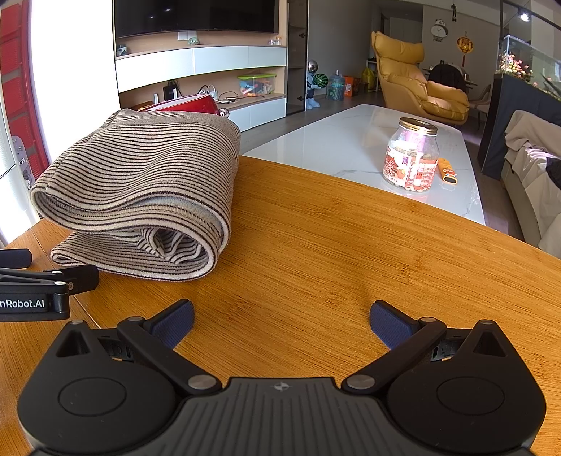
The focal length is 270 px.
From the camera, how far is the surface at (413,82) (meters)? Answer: 1.68 m
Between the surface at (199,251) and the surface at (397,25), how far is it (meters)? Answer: 6.76 m
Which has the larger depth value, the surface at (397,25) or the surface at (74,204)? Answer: the surface at (397,25)
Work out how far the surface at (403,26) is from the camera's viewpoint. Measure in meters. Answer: 4.24 m
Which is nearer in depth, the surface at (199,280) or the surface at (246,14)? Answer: the surface at (199,280)
